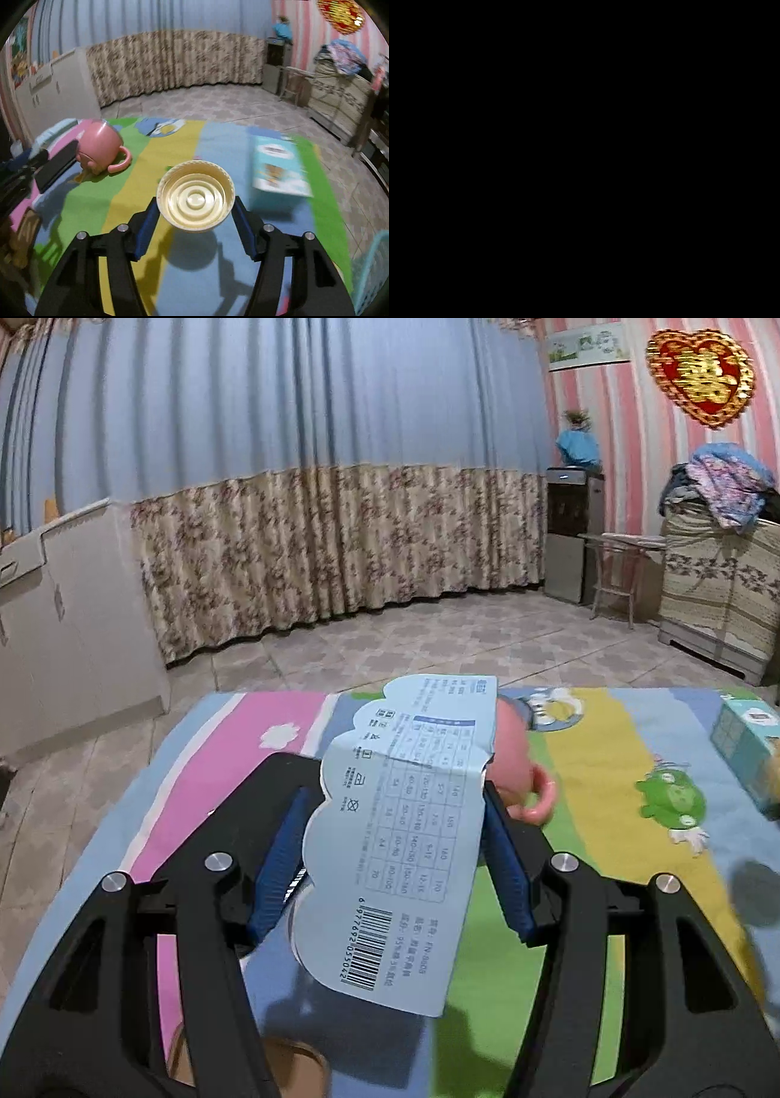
nearer item, the striped cartoon mat @ (x=136, y=185) vs the point at (x=98, y=96) - the striped cartoon mat @ (x=136, y=185)
which farther the point at (x=208, y=119) vs the point at (x=275, y=132) - the point at (x=208, y=119)
depth to the point at (x=126, y=56) - 1.5 meters
closer to viewer the point at (x=266, y=112) vs the point at (x=233, y=255) - the point at (x=233, y=255)
the point at (x=106, y=64) distance from lens - 1.5 meters
straight-line distance the striped cartoon mat @ (x=136, y=185) to the point at (x=208, y=119) - 1.2 meters
